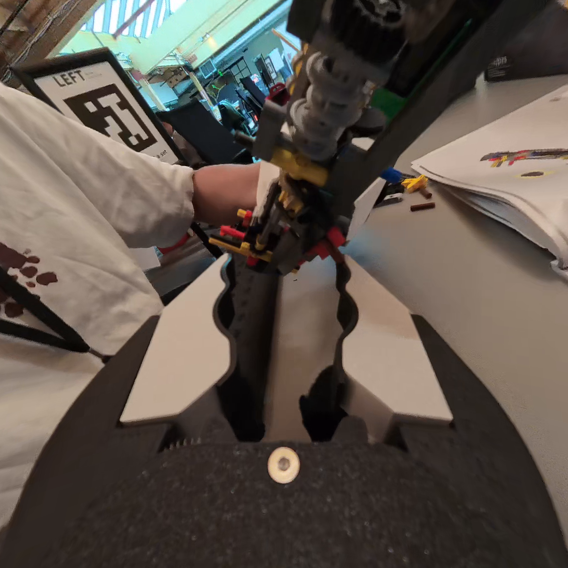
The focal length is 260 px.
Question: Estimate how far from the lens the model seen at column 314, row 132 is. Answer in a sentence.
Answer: The model seen at column 314, row 132 lies at roughly 87 mm from the camera.

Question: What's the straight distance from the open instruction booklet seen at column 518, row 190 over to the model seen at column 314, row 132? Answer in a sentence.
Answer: The estimated distance from the model seen at column 314, row 132 to the open instruction booklet seen at column 518, row 190 is 200 mm.

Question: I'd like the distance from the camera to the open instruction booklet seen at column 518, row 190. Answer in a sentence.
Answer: The open instruction booklet seen at column 518, row 190 appears at a camera distance of 195 mm.

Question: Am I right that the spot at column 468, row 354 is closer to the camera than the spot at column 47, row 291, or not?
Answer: Yes.

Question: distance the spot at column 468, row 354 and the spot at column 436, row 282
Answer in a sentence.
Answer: The actual distance between the spot at column 468, row 354 and the spot at column 436, row 282 is close to 67 mm.

